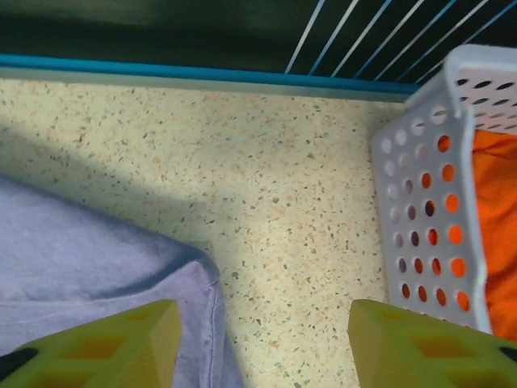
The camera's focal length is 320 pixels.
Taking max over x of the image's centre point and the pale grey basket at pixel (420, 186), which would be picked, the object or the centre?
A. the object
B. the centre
A. the object
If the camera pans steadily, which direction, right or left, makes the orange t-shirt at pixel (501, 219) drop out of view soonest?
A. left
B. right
A. left
